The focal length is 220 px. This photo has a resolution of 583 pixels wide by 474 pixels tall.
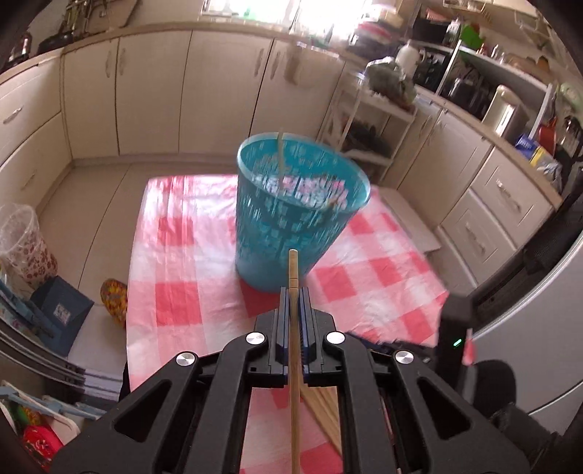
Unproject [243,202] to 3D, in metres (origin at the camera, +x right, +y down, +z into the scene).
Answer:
(-0.042, -0.031, 0.203)

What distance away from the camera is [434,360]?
0.138 meters

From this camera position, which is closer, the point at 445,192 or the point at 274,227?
the point at 274,227

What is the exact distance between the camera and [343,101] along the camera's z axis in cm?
93.8

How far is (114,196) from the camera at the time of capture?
2.766 feet

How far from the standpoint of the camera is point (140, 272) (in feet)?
0.780

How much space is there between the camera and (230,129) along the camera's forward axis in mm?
1042

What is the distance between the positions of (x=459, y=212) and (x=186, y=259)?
39.34 inches

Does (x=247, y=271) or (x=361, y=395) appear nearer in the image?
(x=361, y=395)

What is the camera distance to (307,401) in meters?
0.198

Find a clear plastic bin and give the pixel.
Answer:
(21, 240)

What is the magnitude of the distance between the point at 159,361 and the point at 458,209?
1071mm

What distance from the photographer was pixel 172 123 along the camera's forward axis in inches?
36.27

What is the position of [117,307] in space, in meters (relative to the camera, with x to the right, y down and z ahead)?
(-0.504, 0.208, 0.488)

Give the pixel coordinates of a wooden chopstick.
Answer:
(292, 267)

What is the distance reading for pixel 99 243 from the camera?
669 mm

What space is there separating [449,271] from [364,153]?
0.688 m

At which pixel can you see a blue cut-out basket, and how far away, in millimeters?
(298, 218), 180 millimeters

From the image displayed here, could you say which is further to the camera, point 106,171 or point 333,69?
point 106,171

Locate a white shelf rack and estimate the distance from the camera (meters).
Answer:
(388, 105), 0.817 meters

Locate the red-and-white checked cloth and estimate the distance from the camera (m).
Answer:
(175,255), 0.276 m

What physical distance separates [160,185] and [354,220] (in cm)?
38.1
